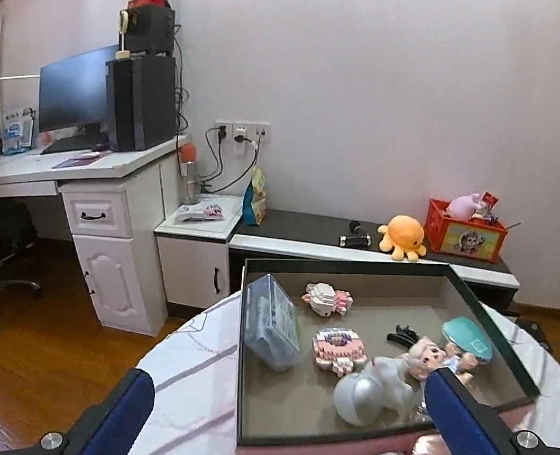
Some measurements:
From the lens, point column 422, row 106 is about 122 cm away.
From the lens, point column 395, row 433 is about 19 cm away.
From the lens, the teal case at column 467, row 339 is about 30 cm away.
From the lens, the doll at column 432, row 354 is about 28 cm away.
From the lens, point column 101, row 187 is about 98 cm away.
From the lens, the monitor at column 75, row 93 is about 124 cm away.
